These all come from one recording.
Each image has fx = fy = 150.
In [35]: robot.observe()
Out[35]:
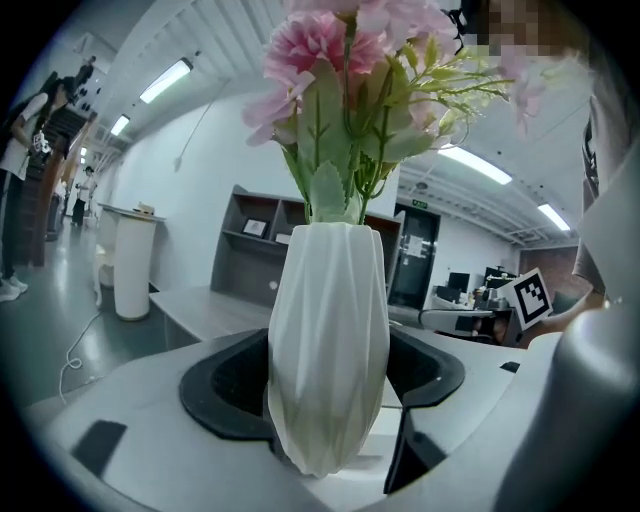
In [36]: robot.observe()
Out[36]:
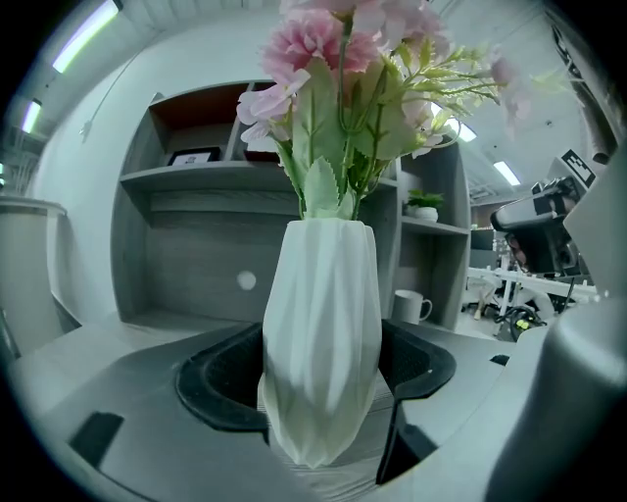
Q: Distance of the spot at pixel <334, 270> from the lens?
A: ~0.07 meters
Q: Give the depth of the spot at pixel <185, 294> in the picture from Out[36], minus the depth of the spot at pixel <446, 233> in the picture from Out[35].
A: -2.68 meters
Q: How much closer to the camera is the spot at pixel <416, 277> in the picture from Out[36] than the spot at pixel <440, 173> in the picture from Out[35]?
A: 1.48 meters
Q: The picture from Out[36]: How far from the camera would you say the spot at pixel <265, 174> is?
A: ~0.23 meters
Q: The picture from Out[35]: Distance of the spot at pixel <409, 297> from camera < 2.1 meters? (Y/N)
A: N
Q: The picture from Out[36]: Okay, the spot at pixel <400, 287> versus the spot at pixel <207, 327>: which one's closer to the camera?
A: The spot at pixel <207, 327>
